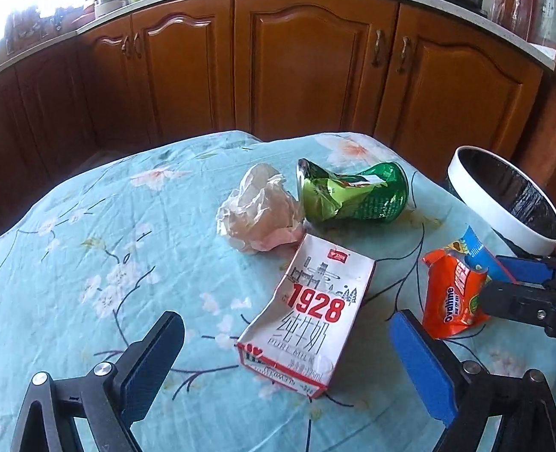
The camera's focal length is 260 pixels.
- Depth estimate for point column 307, row 72, please. In cm, please. Digits only.
= 70.4
- Farther one, point column 412, row 395 or point column 420, row 242?
= point column 420, row 242
- Where in the image do you see the table, and how far from the camera (in cm)?
= column 70, row 288, 18.1 centimetres
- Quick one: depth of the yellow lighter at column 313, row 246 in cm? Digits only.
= Not in this picture.
- Locate a crumpled tissue wad with one point.
= column 258, row 216
- Camera distance of the crushed green can in cm? Digits only.
= 20.0
